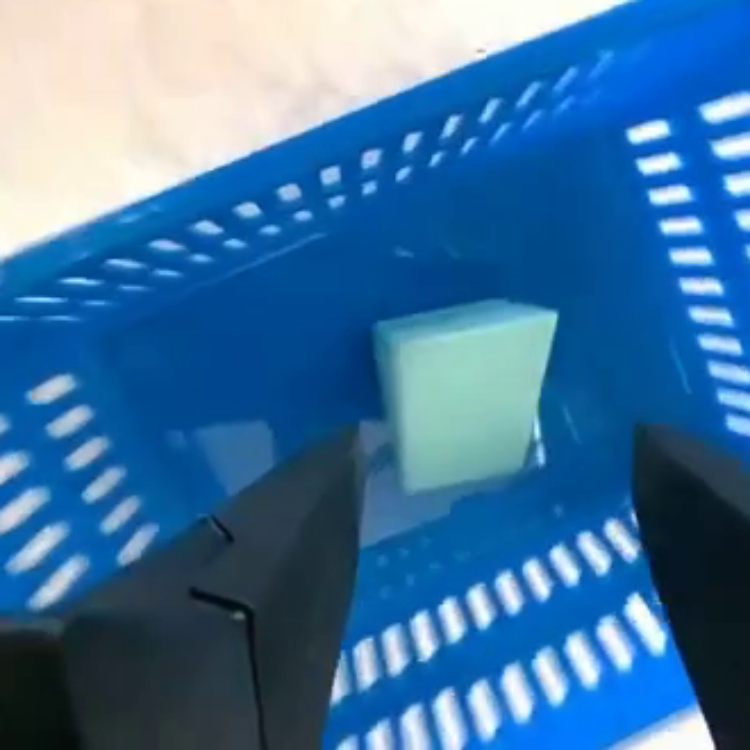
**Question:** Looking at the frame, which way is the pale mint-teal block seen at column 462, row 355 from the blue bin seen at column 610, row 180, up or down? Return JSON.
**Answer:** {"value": "down"}

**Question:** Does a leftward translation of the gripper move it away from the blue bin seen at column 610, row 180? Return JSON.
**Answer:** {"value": true}

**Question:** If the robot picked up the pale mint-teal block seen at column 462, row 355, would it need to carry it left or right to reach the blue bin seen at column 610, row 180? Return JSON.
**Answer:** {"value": "right"}

